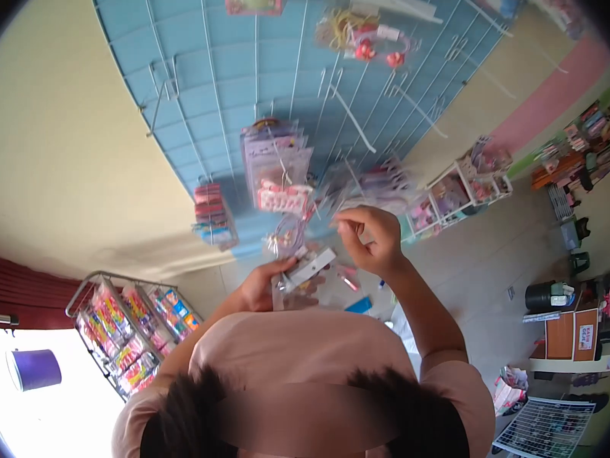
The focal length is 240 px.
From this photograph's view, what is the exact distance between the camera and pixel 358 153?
575 millimetres

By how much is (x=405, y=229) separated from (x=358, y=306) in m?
0.563

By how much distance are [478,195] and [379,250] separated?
807 mm

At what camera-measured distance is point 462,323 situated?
124.2 cm

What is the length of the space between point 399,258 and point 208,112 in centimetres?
35.6

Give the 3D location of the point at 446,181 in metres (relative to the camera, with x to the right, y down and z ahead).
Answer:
(0.686, -0.235, 0.976)

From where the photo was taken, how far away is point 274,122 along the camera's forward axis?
35.9 cm

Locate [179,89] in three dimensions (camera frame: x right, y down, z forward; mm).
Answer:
(-168, -192, 244)

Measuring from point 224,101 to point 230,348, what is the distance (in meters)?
0.333

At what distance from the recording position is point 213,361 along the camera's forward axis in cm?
18.6

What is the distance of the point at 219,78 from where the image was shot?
0.852 ft

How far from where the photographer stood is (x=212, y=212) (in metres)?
0.460

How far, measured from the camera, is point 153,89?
0.222 metres

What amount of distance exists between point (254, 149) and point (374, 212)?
0.204m

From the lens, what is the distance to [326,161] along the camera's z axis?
0.573m

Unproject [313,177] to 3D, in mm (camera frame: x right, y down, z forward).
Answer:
(19, -123, 545)

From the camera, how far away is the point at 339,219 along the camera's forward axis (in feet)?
0.902

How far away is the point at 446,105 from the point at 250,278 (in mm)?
591
